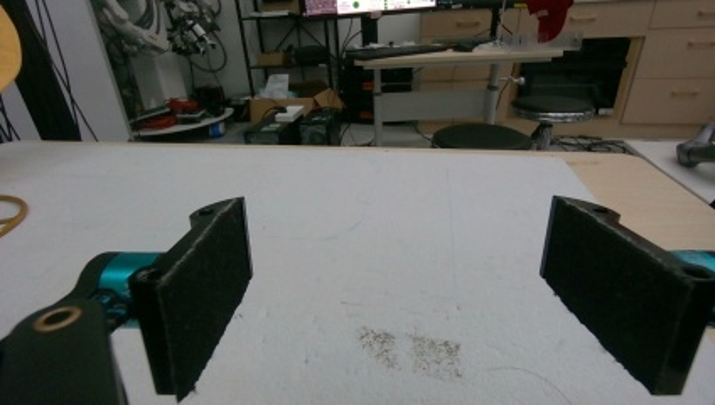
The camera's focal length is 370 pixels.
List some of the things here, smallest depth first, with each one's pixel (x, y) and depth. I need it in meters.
- white desk: [381, 275]; 0.234 m
- black round stool: [474, 135]; 1.238 m
- black round stool: [545, 110]; 1.427 m
- black keyboard: [363, 54]; 1.449 m
- white desk: [466, 103]; 1.889 m
- wooden drawer cabinet: [687, 53]; 2.082 m
- wooden drawer cabinet: [666, 102]; 2.203 m
- wooden drawer cabinet: [451, 24]; 2.292 m
- cardboard box: [311, 95]; 2.645 m
- red object: [164, 120]; 2.728 m
- red object: [177, 105]; 2.769 m
- cardboard box: [267, 58]; 2.967 m
- black metal shelf: [295, 22]; 3.098 m

